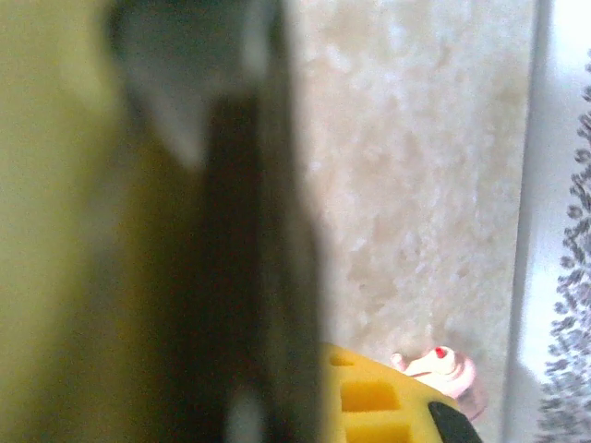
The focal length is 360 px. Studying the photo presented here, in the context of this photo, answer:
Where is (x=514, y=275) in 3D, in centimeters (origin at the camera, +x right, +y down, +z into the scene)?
(27.0, 6.2, 44.4)

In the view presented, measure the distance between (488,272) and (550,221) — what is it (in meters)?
0.088

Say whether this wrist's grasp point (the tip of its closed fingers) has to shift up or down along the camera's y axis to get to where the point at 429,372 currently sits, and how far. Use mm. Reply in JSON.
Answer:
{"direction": "down", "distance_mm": 120}

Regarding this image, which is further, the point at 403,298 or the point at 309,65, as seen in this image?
the point at 403,298

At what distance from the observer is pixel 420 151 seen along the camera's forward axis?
0.336 m

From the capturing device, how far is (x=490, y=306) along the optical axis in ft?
1.431

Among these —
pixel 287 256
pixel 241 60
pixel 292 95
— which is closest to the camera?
pixel 241 60

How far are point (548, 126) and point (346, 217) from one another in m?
0.250

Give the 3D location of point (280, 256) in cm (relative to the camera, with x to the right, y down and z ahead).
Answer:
(-1.3, 2.6, 30.5)

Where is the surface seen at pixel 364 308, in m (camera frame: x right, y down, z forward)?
(0.068, 0.082, 0.359)

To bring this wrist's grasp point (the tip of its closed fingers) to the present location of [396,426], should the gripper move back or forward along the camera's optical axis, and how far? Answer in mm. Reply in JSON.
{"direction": "back", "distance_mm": 32}

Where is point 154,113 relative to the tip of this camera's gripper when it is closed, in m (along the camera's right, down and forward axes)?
(-0.096, -0.111, 0.152)

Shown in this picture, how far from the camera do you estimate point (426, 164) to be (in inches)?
13.46

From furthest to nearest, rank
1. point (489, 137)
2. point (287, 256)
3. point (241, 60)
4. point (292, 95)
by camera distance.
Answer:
1. point (489, 137)
2. point (287, 256)
3. point (292, 95)
4. point (241, 60)

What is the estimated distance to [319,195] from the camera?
307 mm

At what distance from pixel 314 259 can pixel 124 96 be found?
0.632 ft

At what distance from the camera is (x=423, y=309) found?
1.287 feet

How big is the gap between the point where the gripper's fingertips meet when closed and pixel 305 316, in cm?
24.1

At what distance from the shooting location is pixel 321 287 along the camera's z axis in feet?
1.091

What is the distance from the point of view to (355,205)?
32.4cm

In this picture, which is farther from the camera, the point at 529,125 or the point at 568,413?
the point at 568,413

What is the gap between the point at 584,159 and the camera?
36.3 centimetres

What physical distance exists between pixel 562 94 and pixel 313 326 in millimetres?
342

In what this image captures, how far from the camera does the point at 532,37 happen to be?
0.352m

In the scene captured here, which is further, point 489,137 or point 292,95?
point 489,137

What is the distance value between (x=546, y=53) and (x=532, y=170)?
4.68 inches

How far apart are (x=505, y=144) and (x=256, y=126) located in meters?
0.269
